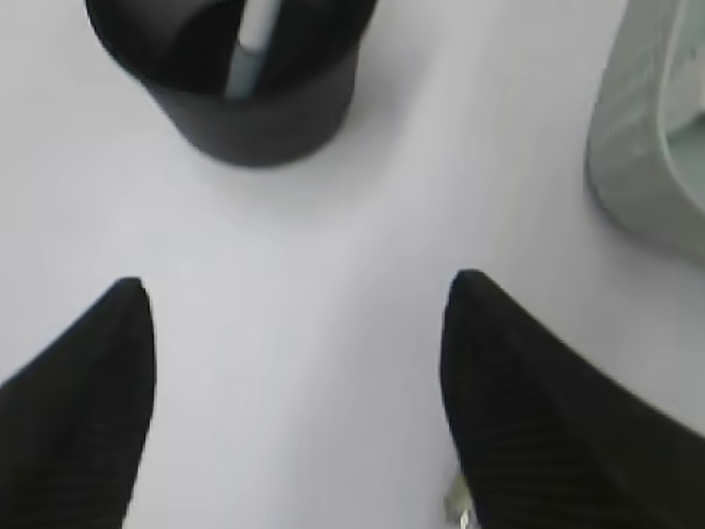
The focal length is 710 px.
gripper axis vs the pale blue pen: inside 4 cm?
yes
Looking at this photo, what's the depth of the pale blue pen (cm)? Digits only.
23.0
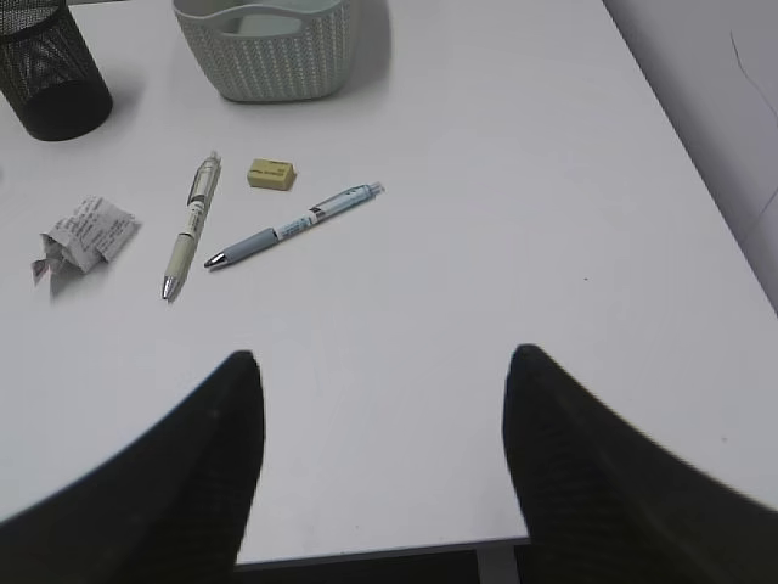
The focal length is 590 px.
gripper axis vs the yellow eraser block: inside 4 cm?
no
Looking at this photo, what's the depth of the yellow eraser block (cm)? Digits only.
46.2
